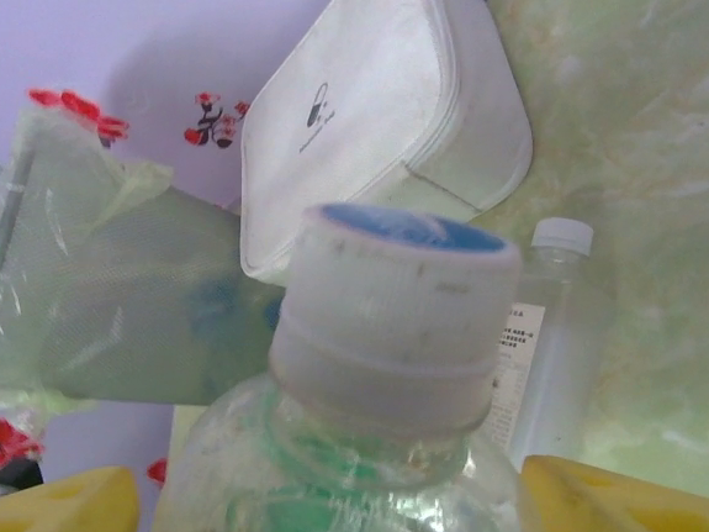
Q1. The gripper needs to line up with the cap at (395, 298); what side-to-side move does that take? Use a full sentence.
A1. Lining my fingers up with the cap at (395, 298) takes a sideways move of 1.0 centimeters to the right.

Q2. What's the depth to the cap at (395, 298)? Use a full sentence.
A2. From the lens, the cap at (395, 298) is about 7.5 centimeters away.

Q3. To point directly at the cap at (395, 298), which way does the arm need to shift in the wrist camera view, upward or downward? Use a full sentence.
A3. From the wrist cam's viewpoint, getting the tool on the cap at (395, 298) means going up.

